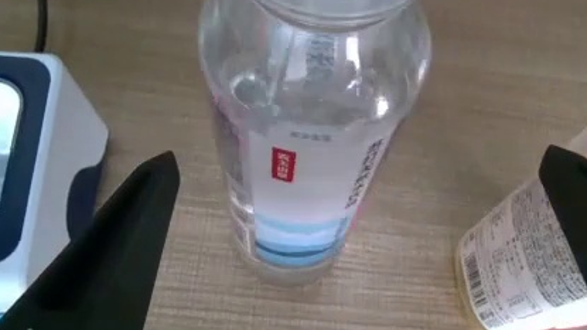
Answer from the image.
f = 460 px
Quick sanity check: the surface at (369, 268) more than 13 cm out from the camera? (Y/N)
Y
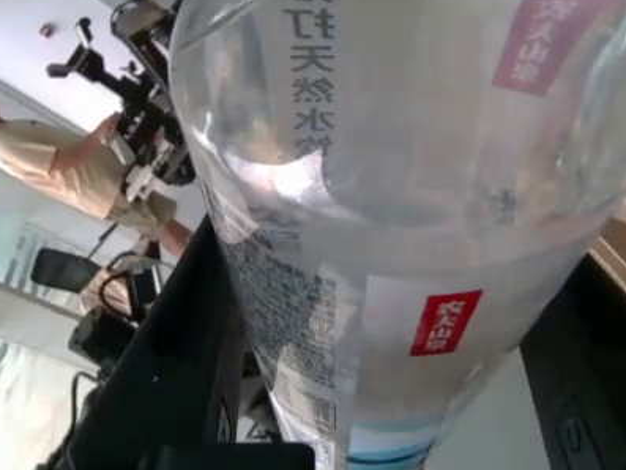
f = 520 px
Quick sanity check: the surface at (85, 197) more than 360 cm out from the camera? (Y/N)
N
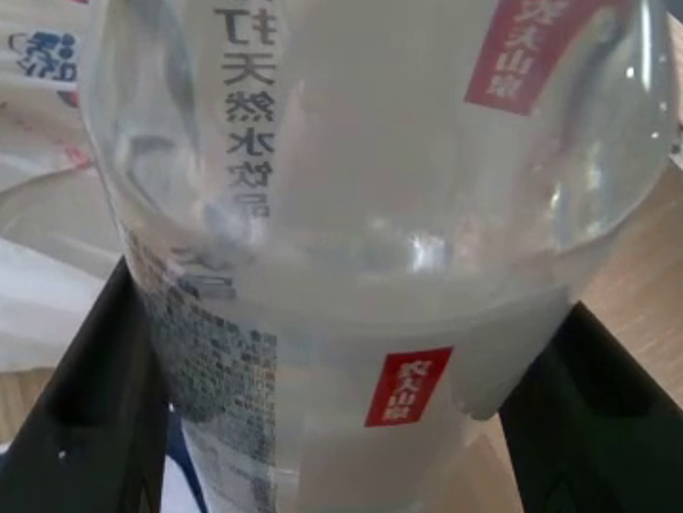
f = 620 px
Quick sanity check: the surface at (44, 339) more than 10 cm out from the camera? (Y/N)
Y
